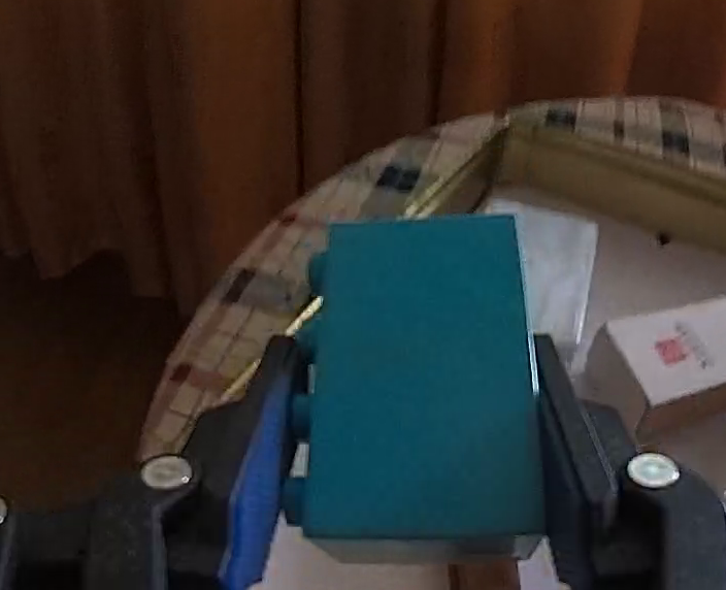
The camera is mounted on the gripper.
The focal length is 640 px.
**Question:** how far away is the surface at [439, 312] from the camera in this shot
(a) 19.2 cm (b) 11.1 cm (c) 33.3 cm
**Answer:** b

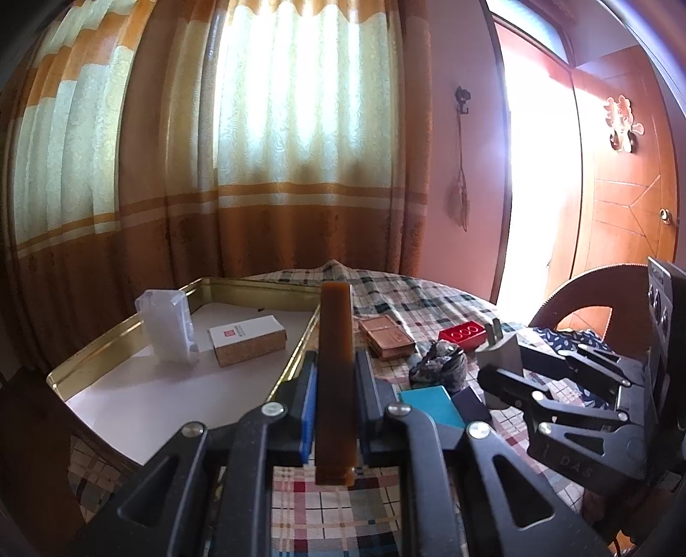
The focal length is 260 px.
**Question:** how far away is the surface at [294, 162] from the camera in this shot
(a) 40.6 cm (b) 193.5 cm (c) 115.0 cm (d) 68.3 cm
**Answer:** d

